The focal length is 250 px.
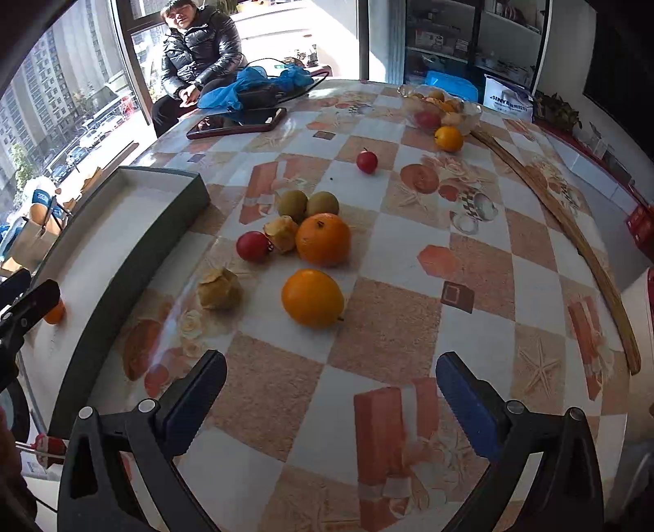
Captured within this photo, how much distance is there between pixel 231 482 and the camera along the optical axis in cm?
10.7

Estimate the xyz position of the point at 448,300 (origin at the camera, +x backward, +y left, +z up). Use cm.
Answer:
(-16.3, -8.3, -1.5)

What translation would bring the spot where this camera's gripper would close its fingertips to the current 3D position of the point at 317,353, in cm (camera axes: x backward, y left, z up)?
(-2.0, 0.8, -0.8)

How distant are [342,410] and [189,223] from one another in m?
0.21

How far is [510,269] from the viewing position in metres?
0.17

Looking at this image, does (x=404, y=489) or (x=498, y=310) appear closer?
(x=404, y=489)

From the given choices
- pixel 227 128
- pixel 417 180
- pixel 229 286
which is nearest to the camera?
pixel 229 286

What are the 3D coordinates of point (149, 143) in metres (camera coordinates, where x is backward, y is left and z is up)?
(-1.285, 1.315, 0.995)

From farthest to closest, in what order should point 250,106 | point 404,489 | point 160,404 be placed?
point 250,106
point 404,489
point 160,404

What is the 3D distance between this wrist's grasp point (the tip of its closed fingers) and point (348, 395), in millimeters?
33

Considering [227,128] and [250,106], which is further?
[250,106]

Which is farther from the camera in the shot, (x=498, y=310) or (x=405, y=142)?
(x=405, y=142)

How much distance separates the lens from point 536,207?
21.2 centimetres

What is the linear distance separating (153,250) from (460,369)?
230 millimetres

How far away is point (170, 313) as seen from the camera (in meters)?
0.17

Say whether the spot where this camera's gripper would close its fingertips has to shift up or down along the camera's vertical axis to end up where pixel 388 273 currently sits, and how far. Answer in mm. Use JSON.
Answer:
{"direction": "up", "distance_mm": 41}

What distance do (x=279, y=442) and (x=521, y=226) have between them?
27.8 centimetres

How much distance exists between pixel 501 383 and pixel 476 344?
3.4 centimetres

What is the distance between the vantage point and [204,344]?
15.3cm

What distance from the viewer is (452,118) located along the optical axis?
24.6 centimetres

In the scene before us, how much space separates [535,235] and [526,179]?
10.2cm

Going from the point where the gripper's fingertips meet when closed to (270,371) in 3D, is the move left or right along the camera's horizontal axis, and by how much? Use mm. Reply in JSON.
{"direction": "left", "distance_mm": 37}

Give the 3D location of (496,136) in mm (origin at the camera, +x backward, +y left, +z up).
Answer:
(-300, -276, 236)

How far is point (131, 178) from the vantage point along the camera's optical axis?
0.25m

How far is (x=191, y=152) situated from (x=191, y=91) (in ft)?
3.52

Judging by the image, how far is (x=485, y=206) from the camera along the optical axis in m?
0.21

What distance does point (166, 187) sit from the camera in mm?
236
